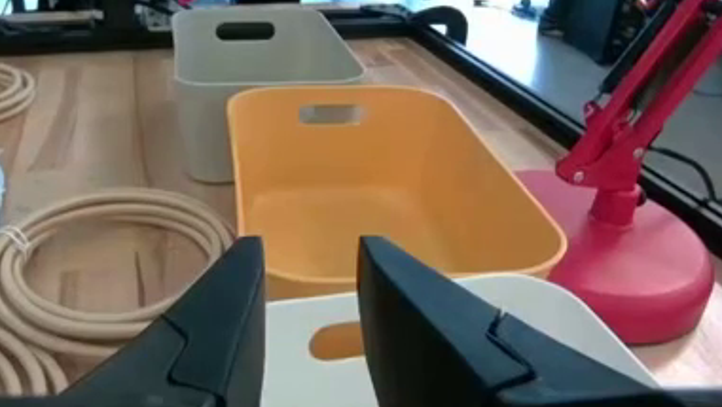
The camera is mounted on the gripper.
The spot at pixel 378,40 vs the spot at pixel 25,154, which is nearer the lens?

the spot at pixel 25,154

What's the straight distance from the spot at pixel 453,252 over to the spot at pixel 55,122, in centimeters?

35.8 centimeters

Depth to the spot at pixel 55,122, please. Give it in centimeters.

50.5 centimeters

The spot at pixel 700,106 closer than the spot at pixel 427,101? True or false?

false

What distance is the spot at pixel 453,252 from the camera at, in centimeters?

38.3 centimeters

